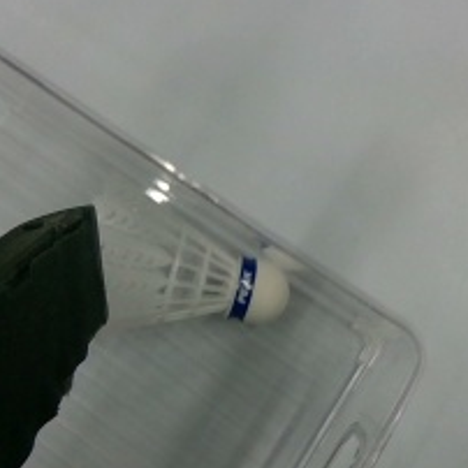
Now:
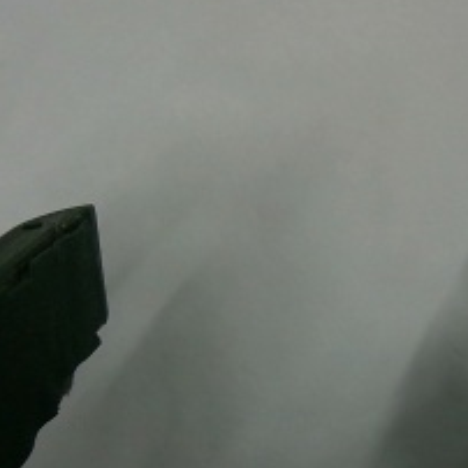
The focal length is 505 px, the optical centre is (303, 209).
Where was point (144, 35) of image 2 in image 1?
[434, 203]
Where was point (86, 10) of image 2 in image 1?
[394, 187]
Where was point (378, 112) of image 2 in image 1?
out of view
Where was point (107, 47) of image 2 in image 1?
[414, 216]
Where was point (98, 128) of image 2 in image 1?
[425, 279]
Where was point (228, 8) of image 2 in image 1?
out of view
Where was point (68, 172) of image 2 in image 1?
[417, 311]
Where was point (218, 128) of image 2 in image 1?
out of view
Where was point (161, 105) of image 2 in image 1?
[456, 257]
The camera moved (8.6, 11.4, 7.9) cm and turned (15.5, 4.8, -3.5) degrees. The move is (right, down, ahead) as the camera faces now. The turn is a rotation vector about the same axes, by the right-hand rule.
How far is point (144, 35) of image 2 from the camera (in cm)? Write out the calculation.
Match in image 1: (434, 203)
Lens distortion: small
With the camera's turn undone = (434, 203) rotated by (-15.5, -4.8, 3.5) degrees = (389, 348)
Shift in y = 348 − 35 = 313 px
Pixels from centre = 348 − 209 = 139 px
Depth = (focal length × move down − pixels from centre × move ahead) / shift = (505 × 11.4 − 139 × 7.9) / 313 = (5757 − 1098.1) / 313 = 4658.9 / 313 = 14.9 cm
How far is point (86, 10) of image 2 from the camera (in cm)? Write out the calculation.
Match in image 1: (394, 187)
Lens distortion: small
With the camera's turn undone = (394, 187) rotated by (-15.5, -4.8, 3.5) degrees = (349, 330)
Shift in y = 330 − 10 = 320 px
Pixels from centre = 330 − 209 = 121 px
Depth = (focal length × move down − pixels from centre × move ahead) / shift = (505 × 11.4 − 121 × 7.9) / 320 = (5757 − 955.9) / 320 = 4801.1 / 320 = 15.0 cm
